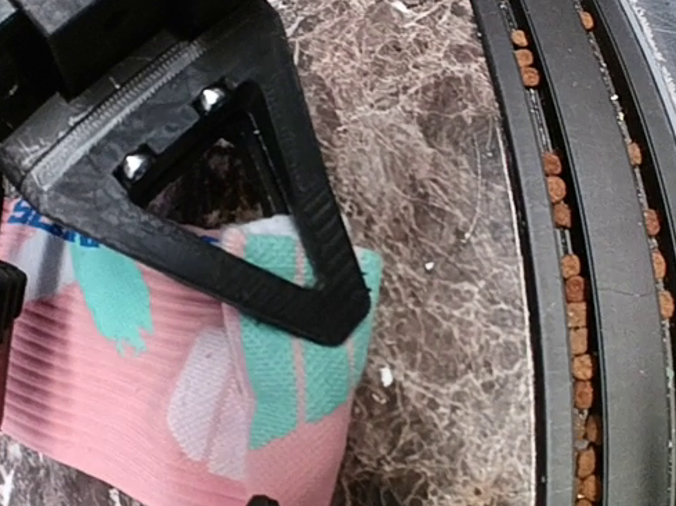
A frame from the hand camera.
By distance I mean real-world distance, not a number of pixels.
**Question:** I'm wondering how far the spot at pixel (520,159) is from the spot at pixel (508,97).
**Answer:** about 2.3 cm

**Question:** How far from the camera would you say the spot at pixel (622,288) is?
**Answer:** about 12.1 cm

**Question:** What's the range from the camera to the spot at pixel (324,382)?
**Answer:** about 11.2 cm

